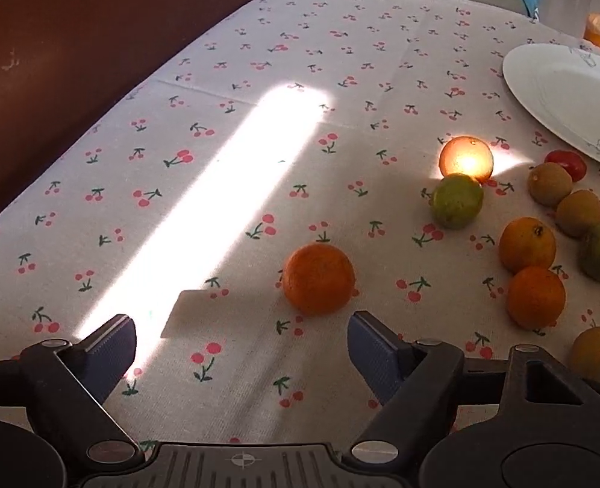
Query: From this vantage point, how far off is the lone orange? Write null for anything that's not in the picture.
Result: 18.9 centimeters
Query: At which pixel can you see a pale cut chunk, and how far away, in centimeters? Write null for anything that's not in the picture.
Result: null
